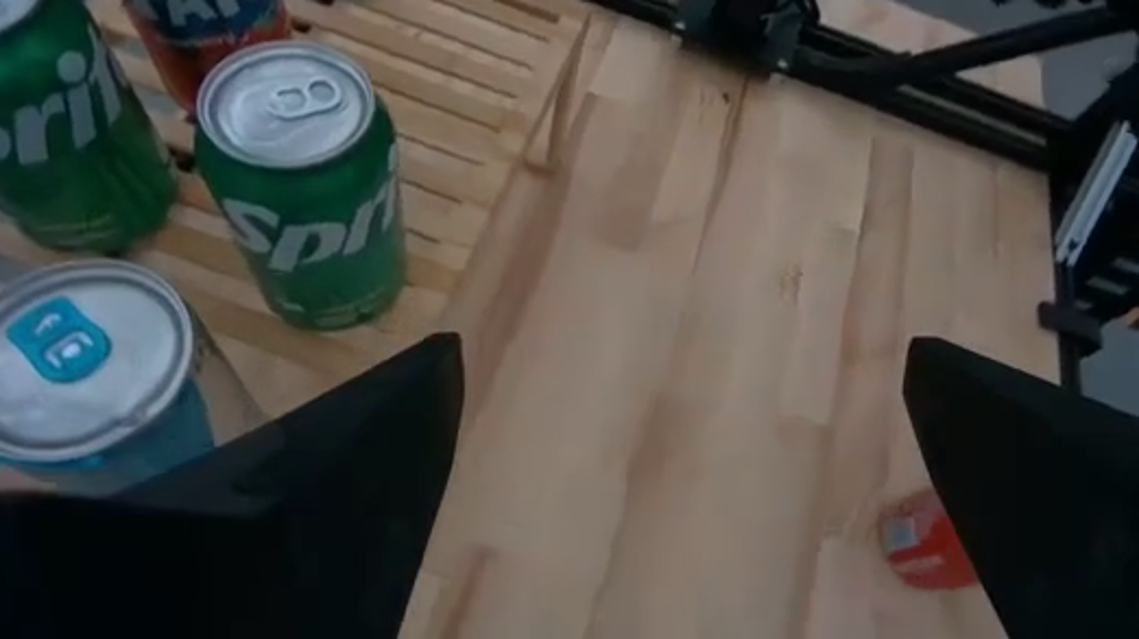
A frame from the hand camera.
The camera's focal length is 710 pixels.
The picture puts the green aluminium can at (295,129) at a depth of 22.8 centimetres.
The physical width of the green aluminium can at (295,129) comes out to 6.2 centimetres.
